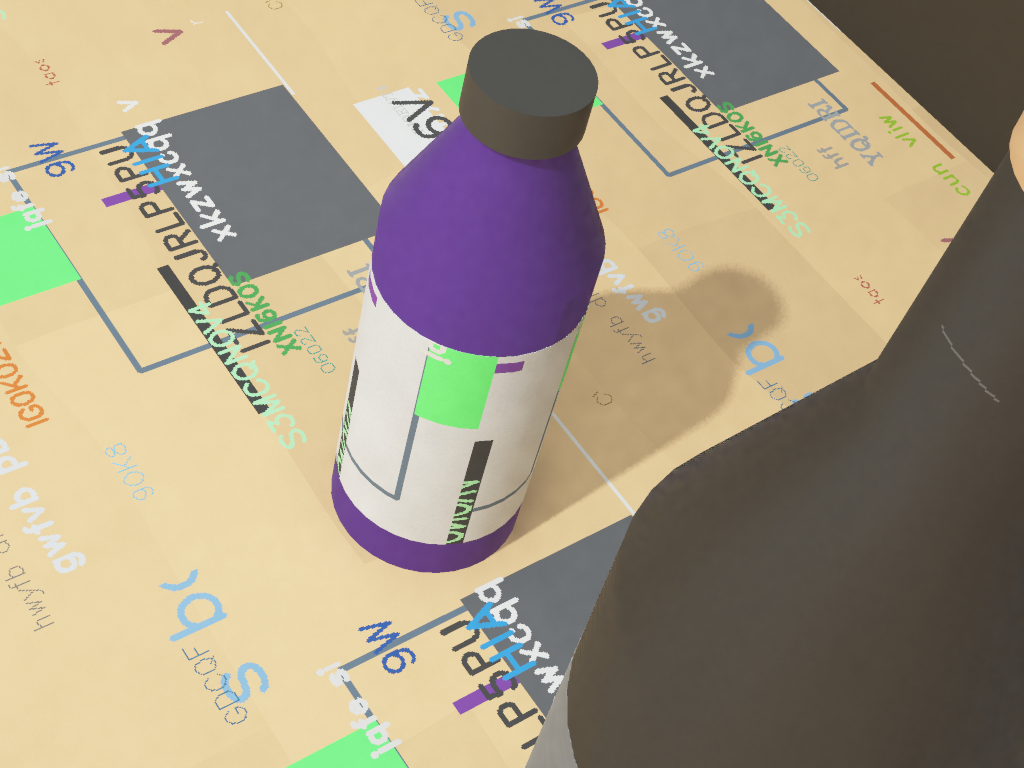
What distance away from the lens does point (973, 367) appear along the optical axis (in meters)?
0.20

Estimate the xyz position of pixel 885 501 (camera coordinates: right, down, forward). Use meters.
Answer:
(0.050, 0.016, 0.220)

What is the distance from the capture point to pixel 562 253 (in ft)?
1.28

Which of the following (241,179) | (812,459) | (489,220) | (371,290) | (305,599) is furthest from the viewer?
(241,179)

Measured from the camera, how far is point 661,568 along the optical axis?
0.25 meters

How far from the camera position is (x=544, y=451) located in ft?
1.69

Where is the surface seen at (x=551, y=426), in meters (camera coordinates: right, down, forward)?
(0.012, 0.013, 0.522)

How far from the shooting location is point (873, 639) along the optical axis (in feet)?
0.74

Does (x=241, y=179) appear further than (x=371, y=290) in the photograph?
Yes

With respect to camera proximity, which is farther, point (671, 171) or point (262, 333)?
point (671, 171)

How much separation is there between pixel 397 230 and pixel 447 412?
0.170 feet

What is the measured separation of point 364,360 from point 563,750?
0.17 m

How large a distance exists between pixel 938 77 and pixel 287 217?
0.883ft

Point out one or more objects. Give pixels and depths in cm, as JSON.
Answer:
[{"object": "bottle", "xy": [471, 311], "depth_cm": 39.2}]

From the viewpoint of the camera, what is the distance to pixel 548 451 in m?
0.52

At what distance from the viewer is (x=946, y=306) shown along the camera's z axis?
0.667 feet

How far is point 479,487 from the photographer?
44.9 centimetres

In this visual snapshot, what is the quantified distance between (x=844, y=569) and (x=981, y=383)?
37mm
